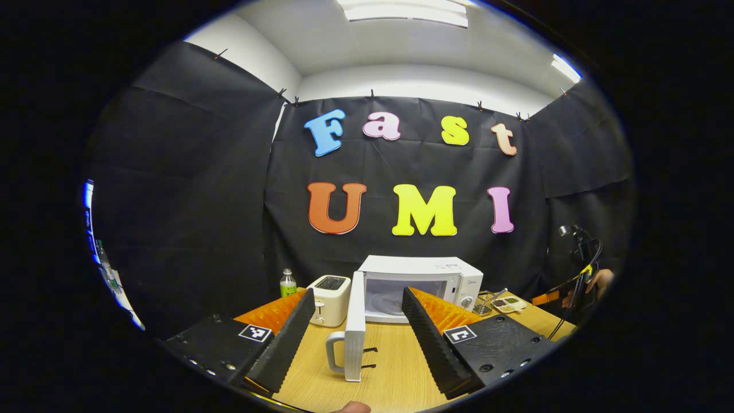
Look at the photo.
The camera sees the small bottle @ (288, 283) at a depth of 52.1 cm.
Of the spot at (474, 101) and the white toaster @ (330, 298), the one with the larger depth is the spot at (474, 101).
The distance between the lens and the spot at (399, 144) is 93.3 cm.
